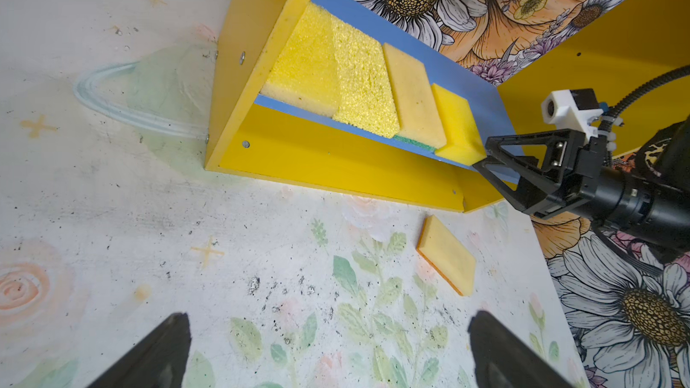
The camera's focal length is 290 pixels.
TCP lateral offset to the pale yellow sponge @ (462, 150) (millimetres; count right as positive): +161
the pale yellow sponge @ (462, 150) depth estimate (millimetres): 344
